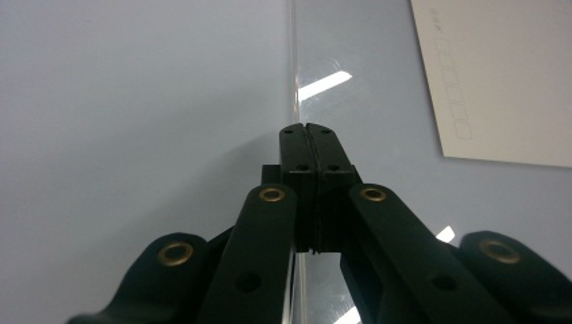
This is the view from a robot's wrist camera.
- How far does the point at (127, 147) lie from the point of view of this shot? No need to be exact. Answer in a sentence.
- Its depth is about 16 centimetres.
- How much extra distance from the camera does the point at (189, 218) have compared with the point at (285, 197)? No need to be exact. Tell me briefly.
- Approximately 7 centimetres.
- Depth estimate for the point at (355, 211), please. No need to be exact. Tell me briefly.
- 7 centimetres.
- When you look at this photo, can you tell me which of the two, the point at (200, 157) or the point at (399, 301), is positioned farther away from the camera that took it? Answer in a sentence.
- The more distant is the point at (200, 157).
